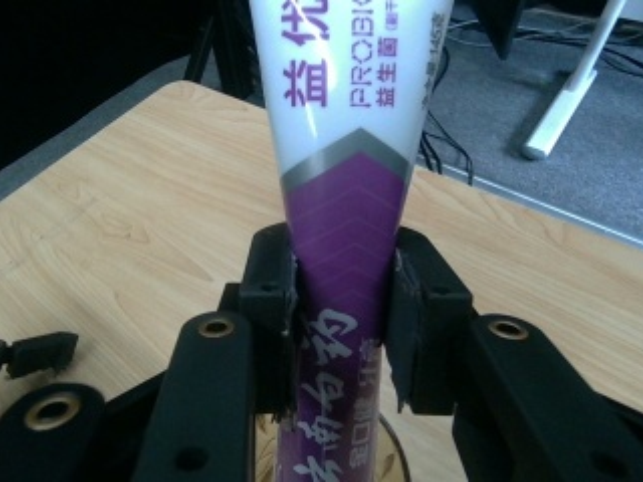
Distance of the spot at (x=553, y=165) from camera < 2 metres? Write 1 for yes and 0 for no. 1
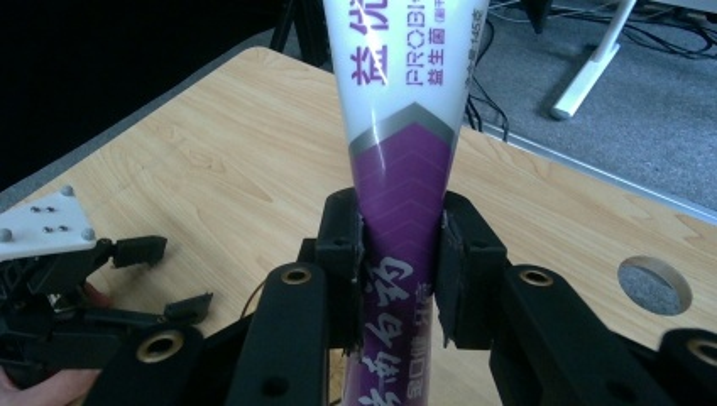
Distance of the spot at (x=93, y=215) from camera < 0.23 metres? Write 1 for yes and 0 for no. 0
